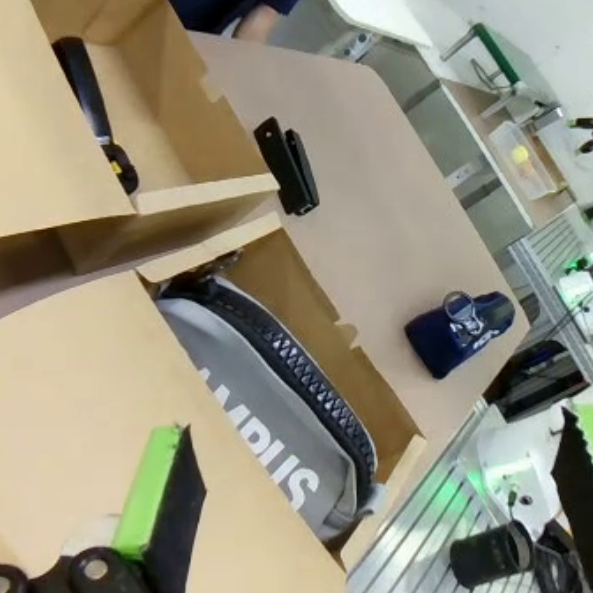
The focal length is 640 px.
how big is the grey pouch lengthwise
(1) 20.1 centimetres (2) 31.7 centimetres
1

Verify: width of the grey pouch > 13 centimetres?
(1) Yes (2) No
2

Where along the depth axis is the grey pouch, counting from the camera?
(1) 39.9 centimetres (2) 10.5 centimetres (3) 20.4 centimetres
1

